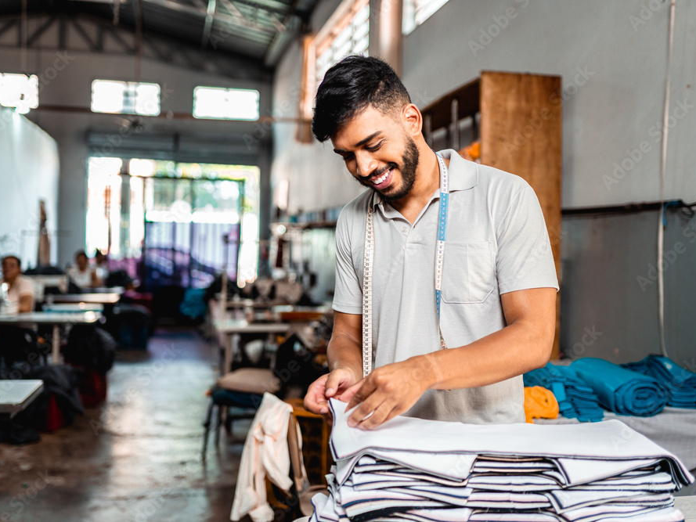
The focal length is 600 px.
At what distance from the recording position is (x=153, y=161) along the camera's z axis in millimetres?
13281

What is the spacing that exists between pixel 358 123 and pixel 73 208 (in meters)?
13.0

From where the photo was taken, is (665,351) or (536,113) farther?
(536,113)

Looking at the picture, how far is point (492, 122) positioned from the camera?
3.28 meters

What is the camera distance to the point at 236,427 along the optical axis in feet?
17.1

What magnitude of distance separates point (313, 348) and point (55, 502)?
185 centimetres

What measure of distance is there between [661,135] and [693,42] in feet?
1.30

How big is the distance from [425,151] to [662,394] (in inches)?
70.3

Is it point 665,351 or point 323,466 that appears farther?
point 323,466

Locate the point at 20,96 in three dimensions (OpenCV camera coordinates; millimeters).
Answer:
(-6351, -3190, 11474)

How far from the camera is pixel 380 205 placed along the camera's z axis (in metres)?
1.28

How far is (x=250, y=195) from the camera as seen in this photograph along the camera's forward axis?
14.0m

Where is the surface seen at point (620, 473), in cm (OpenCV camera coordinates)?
(39, 30, 86)

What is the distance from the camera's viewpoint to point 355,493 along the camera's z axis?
83 cm

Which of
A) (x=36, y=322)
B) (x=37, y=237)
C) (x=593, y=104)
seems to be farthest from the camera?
(x=37, y=237)

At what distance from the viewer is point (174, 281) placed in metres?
13.1

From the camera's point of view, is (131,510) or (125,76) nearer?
(131,510)

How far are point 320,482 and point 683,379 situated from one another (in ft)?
6.26

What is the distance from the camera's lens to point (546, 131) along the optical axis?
11.0 feet

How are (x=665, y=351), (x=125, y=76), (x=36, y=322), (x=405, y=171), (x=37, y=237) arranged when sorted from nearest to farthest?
(x=405, y=171)
(x=665, y=351)
(x=36, y=322)
(x=37, y=237)
(x=125, y=76)

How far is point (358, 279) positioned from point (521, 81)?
244cm

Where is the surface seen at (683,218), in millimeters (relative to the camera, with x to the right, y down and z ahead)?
(1444, -182, 2612)

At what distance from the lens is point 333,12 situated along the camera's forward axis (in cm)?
850
